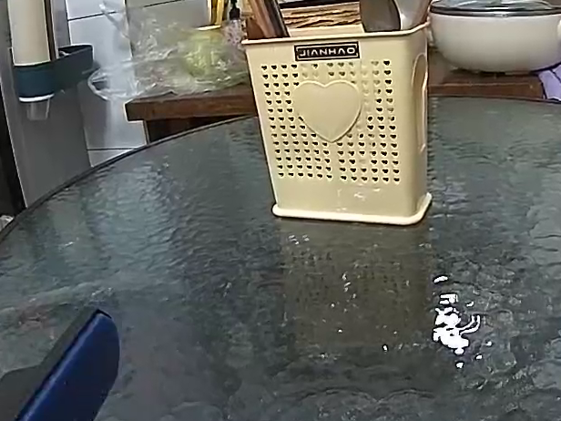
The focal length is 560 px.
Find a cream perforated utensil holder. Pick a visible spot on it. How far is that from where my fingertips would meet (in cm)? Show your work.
Where the fingertips would meet: pixel (344, 301), depth: about 12.9 cm
Cream perforated utensil holder: pixel (338, 96), depth: about 43.3 cm
Ahead = object depth - fingertip depth = 43.3 - 12.9 = 30.4 cm
Right of the fingertips: about -0.3 cm
Down from the fingertips: about -7.6 cm
Straight-line distance = sqrt(ahead^2 + right^2 + down^2) = sqrt(30.4^2 + (-0.3)^2 + (-7.6)^2) = 31.3 cm
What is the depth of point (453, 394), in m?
0.261
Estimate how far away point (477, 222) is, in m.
0.445
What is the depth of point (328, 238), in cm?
44.6
